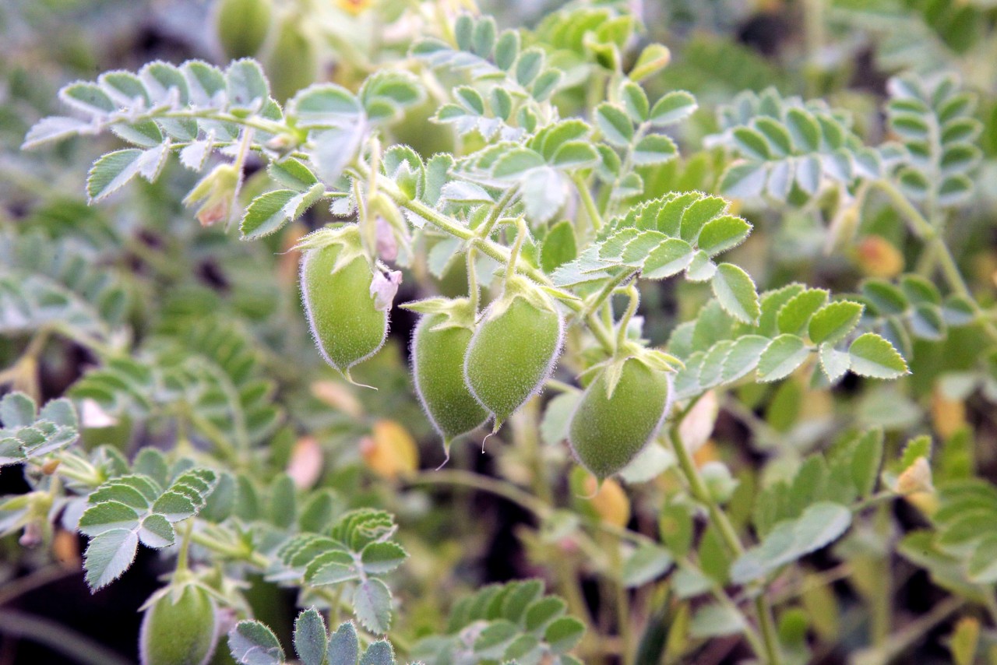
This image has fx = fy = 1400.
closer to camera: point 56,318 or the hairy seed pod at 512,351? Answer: the hairy seed pod at 512,351
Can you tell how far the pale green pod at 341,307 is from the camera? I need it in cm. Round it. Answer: 23 centimeters
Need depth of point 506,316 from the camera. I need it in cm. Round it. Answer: 22 centimeters
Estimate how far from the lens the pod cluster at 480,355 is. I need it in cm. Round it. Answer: 22 centimeters
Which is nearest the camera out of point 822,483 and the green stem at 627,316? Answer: the green stem at 627,316
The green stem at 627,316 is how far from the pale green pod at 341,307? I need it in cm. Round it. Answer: 5 centimeters
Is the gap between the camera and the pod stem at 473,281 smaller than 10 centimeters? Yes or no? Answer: no
